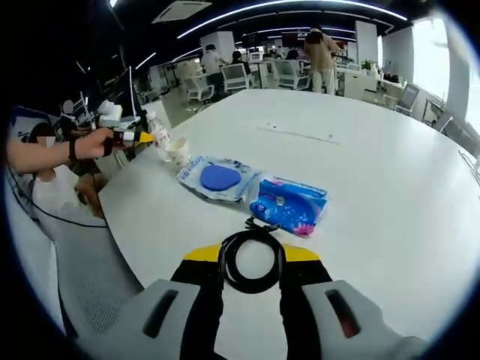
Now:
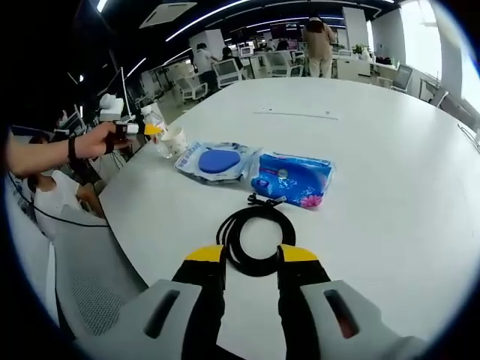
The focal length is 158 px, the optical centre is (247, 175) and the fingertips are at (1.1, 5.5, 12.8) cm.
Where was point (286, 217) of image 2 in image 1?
[279, 243]
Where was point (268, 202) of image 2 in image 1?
[264, 228]
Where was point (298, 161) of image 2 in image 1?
[296, 189]
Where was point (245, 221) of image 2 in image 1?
[241, 243]
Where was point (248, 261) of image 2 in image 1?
[243, 280]
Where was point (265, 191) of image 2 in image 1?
[262, 216]
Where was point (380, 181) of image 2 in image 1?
[372, 213]
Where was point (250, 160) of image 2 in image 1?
[250, 183]
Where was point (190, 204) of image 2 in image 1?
[191, 219]
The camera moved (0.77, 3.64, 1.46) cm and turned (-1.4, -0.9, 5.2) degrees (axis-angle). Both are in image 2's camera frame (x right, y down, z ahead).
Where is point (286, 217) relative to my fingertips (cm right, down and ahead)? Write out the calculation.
Match in image 1: (279, 243)
Lens distortion: too large to triangulate
Depth by eye ≈ 22.0 cm
Right of the camera ≈ 5.6 cm
Down from the camera ≈ 6.0 cm
From the fingertips = (right, down, depth) - fingertips = (5.6, 6.0, 22.0) - (1.1, 5.5, 12.8) = (4.5, 0.5, 9.2) cm
Between the fingers? no
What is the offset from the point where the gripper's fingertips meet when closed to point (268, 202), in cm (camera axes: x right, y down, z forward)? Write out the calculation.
Match in image 1: (264, 228)
Lens distortion: too large to triangulate
Depth by eye ≈ 23.5 cm
Right of the camera = (x - centre x) · depth / focal length = (268 - 247) · 23.5 / 158 = 3.1 cm
Down from the camera = (y - centre y) · depth / focal length = (202 - 175) · 23.5 / 158 = 4.0 cm
From the fingertips = (right, down, depth) - fingertips = (3.1, 4.0, 23.5) - (1.1, 5.5, 12.8) = (2.0, -1.5, 10.7) cm
Between the fingers? no
